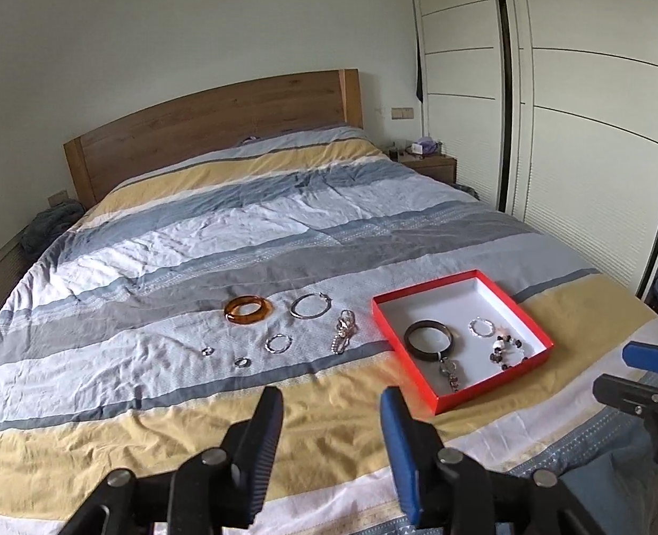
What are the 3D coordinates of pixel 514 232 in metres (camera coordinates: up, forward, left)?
(0.101, 0.724, -0.464)

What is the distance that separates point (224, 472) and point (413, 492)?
49mm

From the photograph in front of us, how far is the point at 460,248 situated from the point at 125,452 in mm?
708

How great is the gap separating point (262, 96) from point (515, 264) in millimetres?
1689

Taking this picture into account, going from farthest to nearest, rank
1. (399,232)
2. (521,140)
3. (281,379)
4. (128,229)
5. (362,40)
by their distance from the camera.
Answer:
(362,40) → (521,140) → (128,229) → (399,232) → (281,379)

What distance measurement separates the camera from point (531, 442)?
28.0 centimetres

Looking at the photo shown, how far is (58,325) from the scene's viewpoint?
0.581 meters

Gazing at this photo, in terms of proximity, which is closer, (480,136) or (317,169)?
(317,169)

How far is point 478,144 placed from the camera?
1.651m

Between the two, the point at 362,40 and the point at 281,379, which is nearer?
the point at 281,379

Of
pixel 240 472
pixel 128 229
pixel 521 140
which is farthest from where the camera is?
pixel 521 140

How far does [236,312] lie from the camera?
1.837 feet

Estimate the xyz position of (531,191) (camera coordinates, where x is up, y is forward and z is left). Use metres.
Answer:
(0.412, 1.379, -1.005)

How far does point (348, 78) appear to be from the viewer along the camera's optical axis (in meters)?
1.777

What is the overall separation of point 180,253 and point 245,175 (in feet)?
2.415

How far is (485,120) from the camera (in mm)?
1538

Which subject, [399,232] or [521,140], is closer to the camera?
[399,232]

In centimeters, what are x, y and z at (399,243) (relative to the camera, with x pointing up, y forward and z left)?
(5.4, 70.1, -15.2)

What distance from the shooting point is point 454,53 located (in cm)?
155.3

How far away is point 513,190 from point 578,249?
1.624 ft

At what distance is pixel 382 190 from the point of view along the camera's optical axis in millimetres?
1090

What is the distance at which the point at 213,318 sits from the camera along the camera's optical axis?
546 millimetres

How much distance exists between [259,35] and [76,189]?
1449 millimetres
